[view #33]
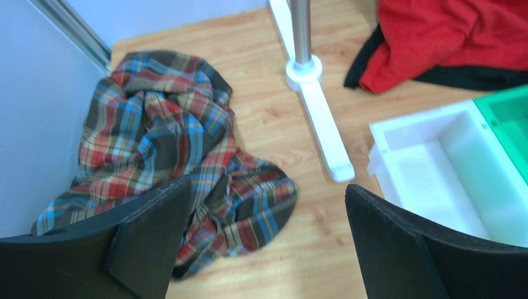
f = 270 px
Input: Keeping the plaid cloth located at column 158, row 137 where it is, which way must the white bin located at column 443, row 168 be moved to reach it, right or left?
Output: left
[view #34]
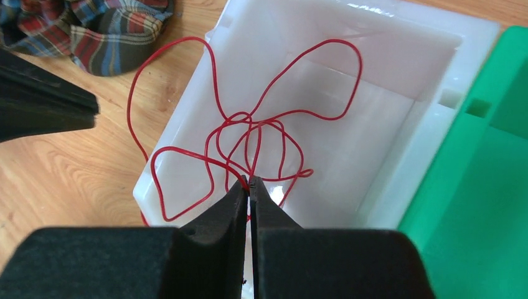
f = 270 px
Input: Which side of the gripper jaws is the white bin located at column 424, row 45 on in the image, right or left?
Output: right
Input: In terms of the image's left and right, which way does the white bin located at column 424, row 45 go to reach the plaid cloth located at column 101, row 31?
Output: left
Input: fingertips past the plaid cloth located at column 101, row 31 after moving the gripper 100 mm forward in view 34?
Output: no
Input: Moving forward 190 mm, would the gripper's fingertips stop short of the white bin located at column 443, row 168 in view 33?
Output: no
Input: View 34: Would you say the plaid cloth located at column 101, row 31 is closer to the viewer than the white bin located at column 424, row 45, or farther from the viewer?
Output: farther
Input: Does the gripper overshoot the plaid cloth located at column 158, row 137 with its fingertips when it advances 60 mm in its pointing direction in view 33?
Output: no
